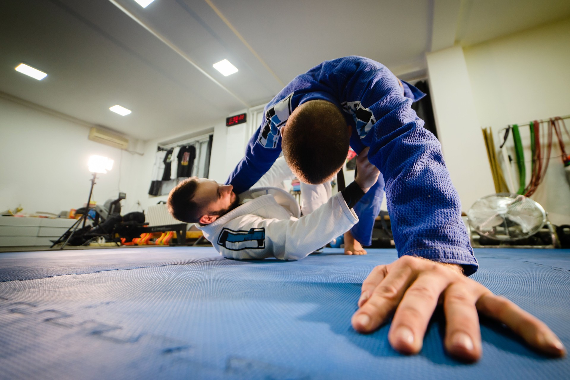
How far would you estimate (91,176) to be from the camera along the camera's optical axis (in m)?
5.07

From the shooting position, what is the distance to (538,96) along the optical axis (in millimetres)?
2734

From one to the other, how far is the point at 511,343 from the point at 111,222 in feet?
14.8

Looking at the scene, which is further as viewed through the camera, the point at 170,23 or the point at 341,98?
the point at 170,23

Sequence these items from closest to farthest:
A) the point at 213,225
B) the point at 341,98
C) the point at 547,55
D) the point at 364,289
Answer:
the point at 364,289
the point at 341,98
the point at 213,225
the point at 547,55

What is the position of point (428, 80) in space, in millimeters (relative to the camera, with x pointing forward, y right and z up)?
(3244, 1949, 1484)

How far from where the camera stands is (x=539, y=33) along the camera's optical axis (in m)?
2.87

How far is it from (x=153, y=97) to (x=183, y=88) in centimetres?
65

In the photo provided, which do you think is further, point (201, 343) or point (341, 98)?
point (341, 98)

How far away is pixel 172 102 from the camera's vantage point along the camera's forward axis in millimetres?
4324

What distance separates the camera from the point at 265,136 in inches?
43.7

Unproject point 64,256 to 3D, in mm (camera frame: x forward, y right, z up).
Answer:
(1556, -1436, -433)

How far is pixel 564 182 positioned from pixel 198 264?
3560 millimetres

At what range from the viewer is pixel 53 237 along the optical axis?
3.77 m

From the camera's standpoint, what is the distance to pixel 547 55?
2.79 m

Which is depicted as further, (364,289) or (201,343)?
(364,289)

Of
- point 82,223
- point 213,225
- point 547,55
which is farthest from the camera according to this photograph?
point 82,223

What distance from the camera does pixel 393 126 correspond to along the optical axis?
0.55m

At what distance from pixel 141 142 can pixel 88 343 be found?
6.89 m

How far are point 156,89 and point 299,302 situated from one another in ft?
14.9

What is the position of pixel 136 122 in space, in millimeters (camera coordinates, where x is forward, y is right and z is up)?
(5047, -3138, 1429)

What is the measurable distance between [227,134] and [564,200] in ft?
15.3

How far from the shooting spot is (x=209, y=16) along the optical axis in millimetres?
2699
